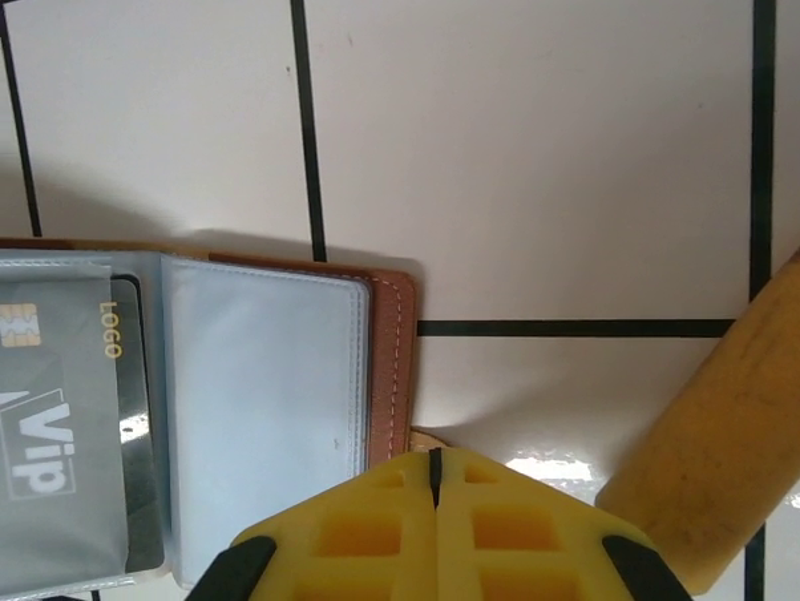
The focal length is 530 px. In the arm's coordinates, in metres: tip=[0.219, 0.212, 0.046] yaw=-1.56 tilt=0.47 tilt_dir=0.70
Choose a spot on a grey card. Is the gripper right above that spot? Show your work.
Grey card: pixel (63, 508)
Going straight down, the gripper lands at: (482, 411)
Offset right in the image ≈ -0.113 m
Offset up in the image ≈ -0.030 m
Image right, in the arm's axes = (cos(yaw), sin(yaw)) = (cos(-1.56), sin(-1.56)) = (0.011, -1.000)
Image up, in the arm's axes = (-sin(yaw), cos(yaw)) = (1.000, 0.011)
Move = offset right × image right + offset up × image up = -0.113 × (0.011, -1.000) + (-0.030) × (1.000, 0.011) = (-0.031, 0.113) m
New position = tip + move = (0.219, 0.212) + (-0.031, 0.113) = (0.188, 0.325) m
Length of the move = √((-0.031)² + 0.113²) = 0.117 m
Lined up (within 0.02 m)? 0.117 ≥ 0.02, so no
